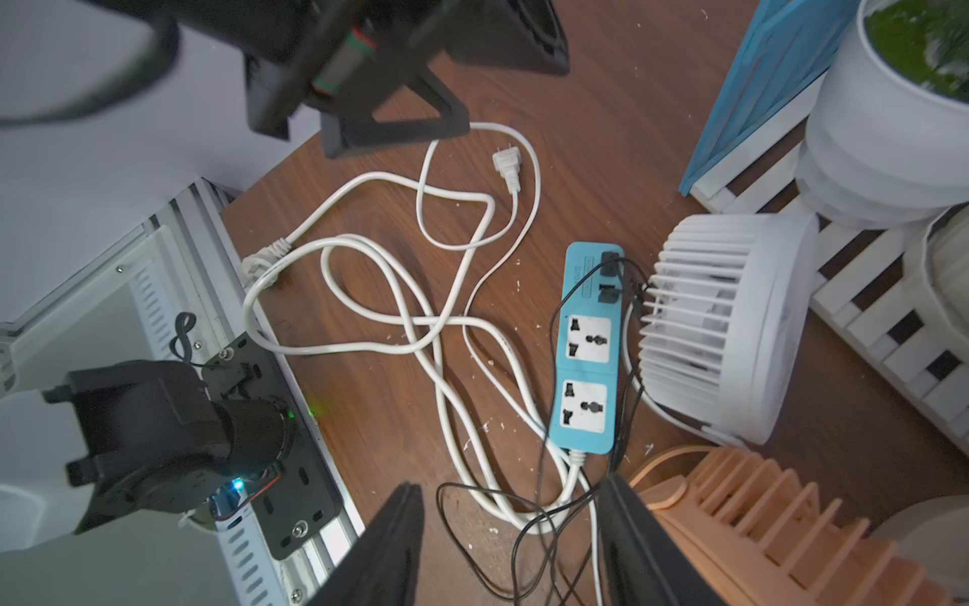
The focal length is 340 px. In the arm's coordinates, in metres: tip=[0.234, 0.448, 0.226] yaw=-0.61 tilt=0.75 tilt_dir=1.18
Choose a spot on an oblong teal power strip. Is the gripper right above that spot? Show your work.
Oblong teal power strip: pixel (586, 370)
Going straight down, the gripper lands at: (544, 437)
Gap right in the picture: about 0.034 m
Gap up in the picture: about 0.048 m
Picture right, in the arm's axes = (cos(yaw), sin(yaw)) = (cos(-0.61), sin(-0.61)) = (0.820, -0.573)
Picture up, in the arm's axes = (-sin(yaw), cos(yaw)) = (0.573, 0.820)
Move = gap right * picture right + gap up * picture up = 0.034 * (0.820, -0.573) + 0.048 * (0.573, 0.820) = (0.055, 0.020) m
Target = tip + move = (0.234, 0.448) + (0.055, 0.020) = (0.289, 0.468) m
Length of the move = sqrt(0.055^2 + 0.020^2) = 0.059 m
Lined up (within 0.02 m)? 0.059 >= 0.02, so no
